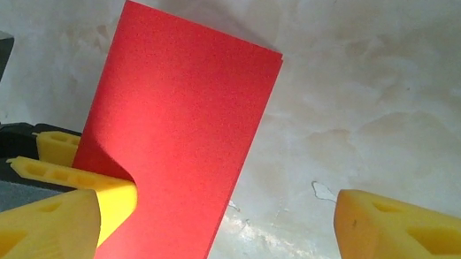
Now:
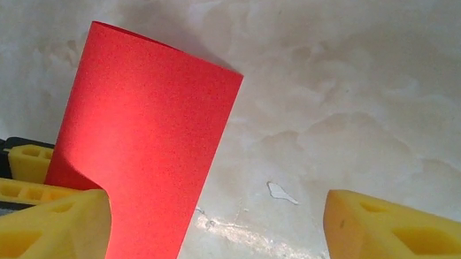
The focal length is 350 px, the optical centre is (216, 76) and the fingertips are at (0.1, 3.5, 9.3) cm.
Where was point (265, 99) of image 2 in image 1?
[314, 94]
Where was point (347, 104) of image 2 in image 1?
[407, 103]
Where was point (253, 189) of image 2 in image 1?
[296, 188]
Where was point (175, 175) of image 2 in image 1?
[206, 165]
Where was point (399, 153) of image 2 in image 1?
out of view
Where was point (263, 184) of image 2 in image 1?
[307, 183]
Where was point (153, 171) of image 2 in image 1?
[183, 159]
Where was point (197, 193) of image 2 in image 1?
[231, 186]
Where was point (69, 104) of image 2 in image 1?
[99, 88]
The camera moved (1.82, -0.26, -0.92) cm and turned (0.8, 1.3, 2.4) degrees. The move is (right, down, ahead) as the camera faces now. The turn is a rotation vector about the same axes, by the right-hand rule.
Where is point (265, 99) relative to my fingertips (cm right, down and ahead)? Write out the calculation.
In image 1: (314, 94)
Lens distortion: small
With the camera's turn undone = (314, 94) rotated by (-0.8, -1.3, -2.4) degrees = (306, 95)
Disparity in x = 306 - 265 = 41 px
Pixels from centre = 306 - 216 = 90 px
Depth = (focal length * move right - pixels from centre * move ahead) / disparity = (350 * 1.82 - 90 * (-0.92)) / 41 = (637 - (-82.8)) / 41 = 719.8 / 41 = 17.6 cm
Right of the camera = (x - centre x) * depth / focal length = (265 - 216) * 17.6 / 350 = 2.5 cm
Down from the camera = (y - centre y) * depth / focal length = (99 - 76) * 17.6 / 350 = 1.2 cm
Offset = (right, down, depth) - fingertips = (2.5, 1.2, 17.6) - (0.1, 3.5, 9.3) = (2.4, -2.3, 8.3) cm
Between the fingers? no
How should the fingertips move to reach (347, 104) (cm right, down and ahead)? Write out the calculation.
In image 1: (407, 103)
Lens distortion: small
With the camera's turn undone = (407, 103) rotated by (-0.8, -1.3, -2.4) degrees = (398, 100)
Disparity in x = 398 - 347 = 51 px
Pixels from centre = 398 - 216 = 182 px
Depth = (focal length * move right - pixels from centre * move ahead) / disparity = (350 * 1.82 - 182 * (-0.92)) / 51 = (637 - (-167.44)) / 51 = 804.44 / 51 = 15.8 cm
Right of the camera = (x - centre x) * depth / focal length = (347 - 216) * 15.8 / 350 = 5.9 cm
Down from the camera = (y - centre y) * depth / focal length = (104 - 76) * 15.8 / 350 = 1.3 cm
Offset = (right, down, depth) - fingertips = (5.9, 1.3, 15.8) - (0.1, 3.5, 9.3) = (5.8, -2.2, 6.5) cm
Between the fingers? no
